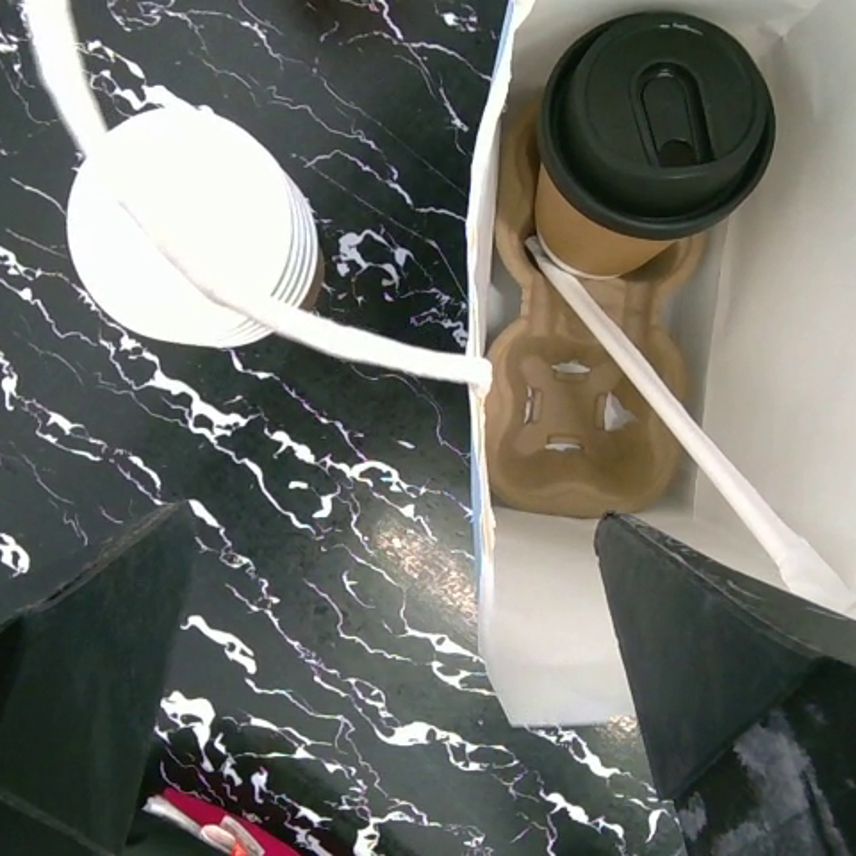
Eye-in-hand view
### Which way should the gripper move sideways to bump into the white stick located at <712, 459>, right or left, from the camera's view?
right

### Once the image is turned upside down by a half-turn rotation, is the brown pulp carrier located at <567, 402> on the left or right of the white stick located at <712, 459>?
right

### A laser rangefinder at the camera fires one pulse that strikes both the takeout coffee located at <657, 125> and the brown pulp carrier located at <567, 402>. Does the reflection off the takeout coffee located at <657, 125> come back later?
no

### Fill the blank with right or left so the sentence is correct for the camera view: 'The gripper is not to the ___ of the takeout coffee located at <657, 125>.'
right

